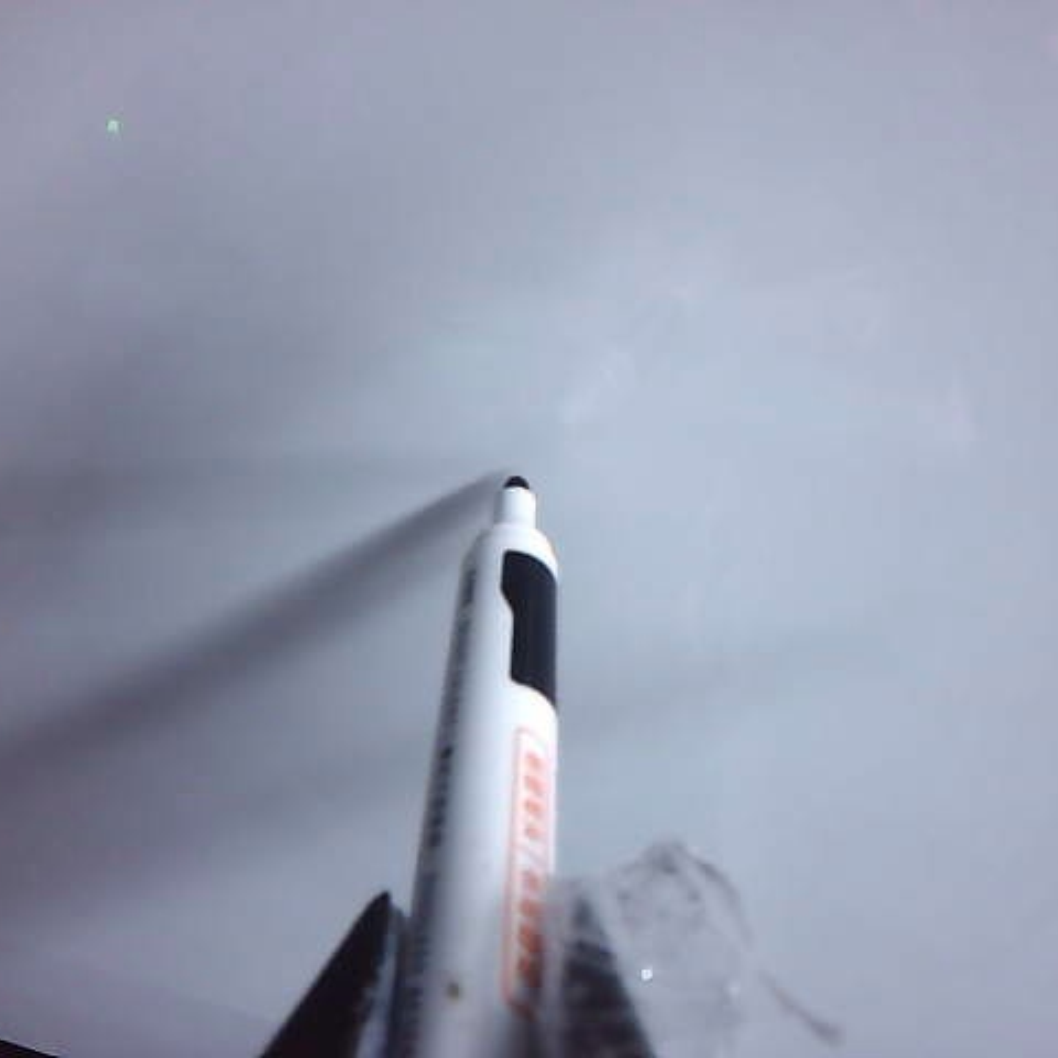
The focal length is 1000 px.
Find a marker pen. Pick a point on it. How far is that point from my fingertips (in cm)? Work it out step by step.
Where the fingertips would meet: pixel (483, 916), depth ~ 9.6 cm
Marker pen: pixel (468, 986), depth ~ 8.8 cm
Ahead = object depth - fingertip depth = 8.8 - 9.6 = -0.8 cm
Right of the fingertips ~ -0.1 cm
Down from the fingertips ~ 0.3 cm
Distance = sqrt(ahead**2 + right**2 + down**2) = sqrt((-0.8)**2 + (-0.1)**2 + 0.3**2) = 0.9 cm
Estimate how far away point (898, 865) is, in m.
0.231
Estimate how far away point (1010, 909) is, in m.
0.232
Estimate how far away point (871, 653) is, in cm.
19.9
